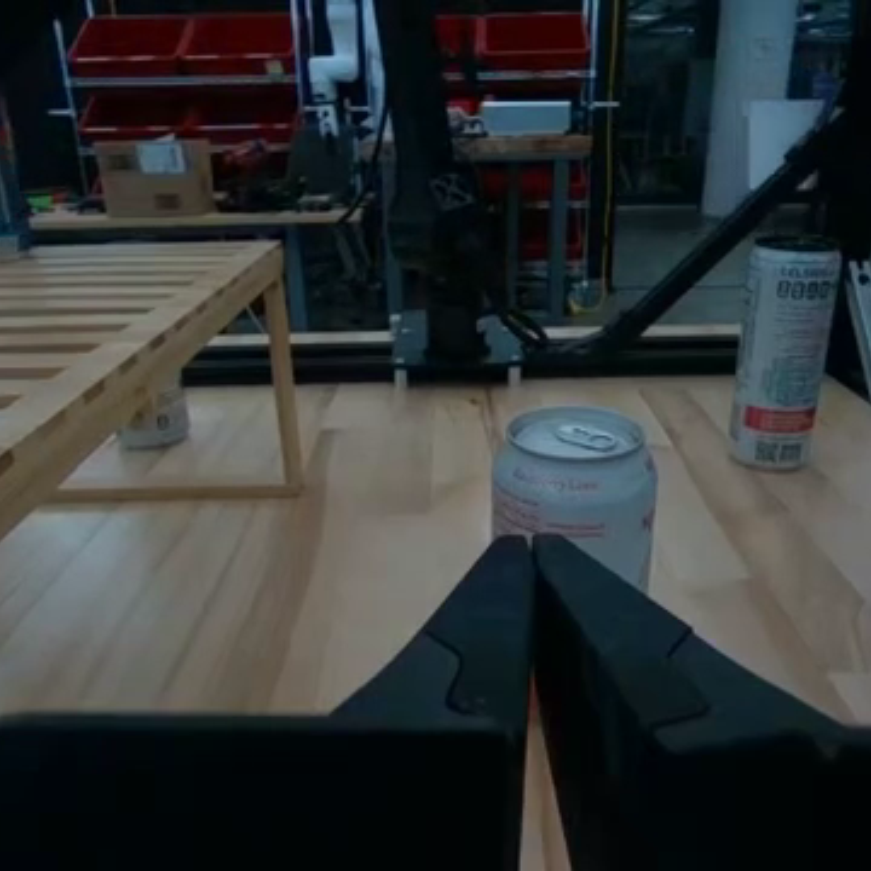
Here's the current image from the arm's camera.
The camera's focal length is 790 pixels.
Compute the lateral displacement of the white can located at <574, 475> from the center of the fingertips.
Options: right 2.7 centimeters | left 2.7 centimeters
right 2.7 centimeters
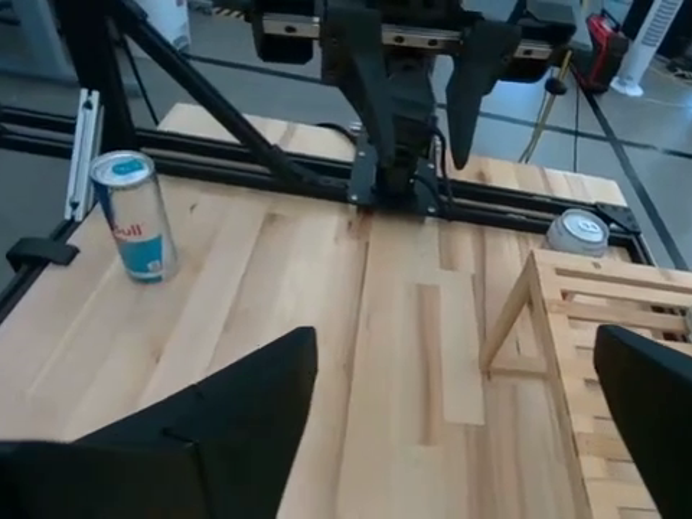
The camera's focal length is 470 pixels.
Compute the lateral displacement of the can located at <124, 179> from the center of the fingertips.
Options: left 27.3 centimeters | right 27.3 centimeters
left 27.3 centimeters
